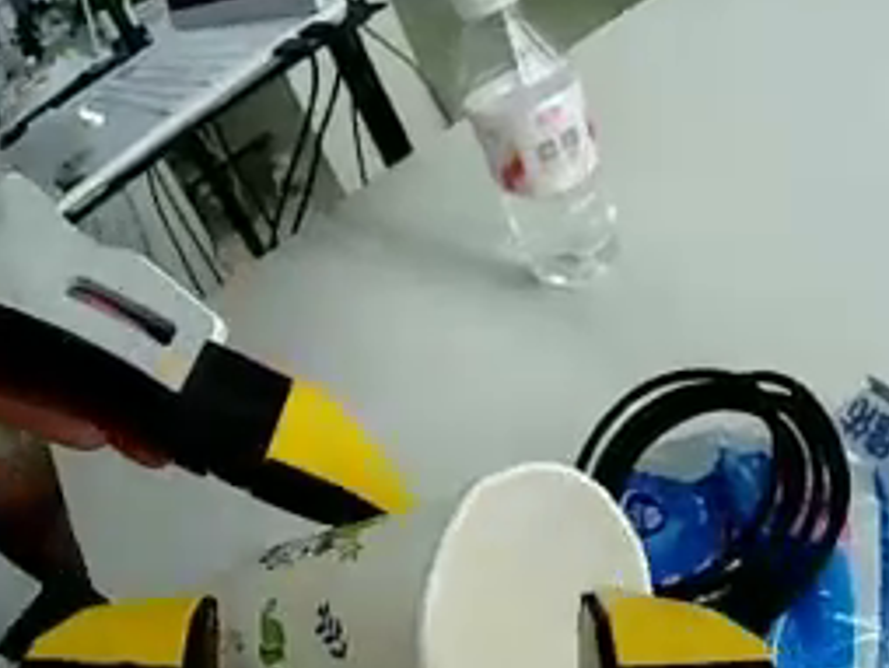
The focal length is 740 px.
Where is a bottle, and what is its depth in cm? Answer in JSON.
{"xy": [519, 82], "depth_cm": 33.7}
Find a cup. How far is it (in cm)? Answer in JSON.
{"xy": [400, 641], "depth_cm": 9.9}
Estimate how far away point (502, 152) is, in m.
0.359
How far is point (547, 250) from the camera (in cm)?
38.7
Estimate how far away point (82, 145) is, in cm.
54.6
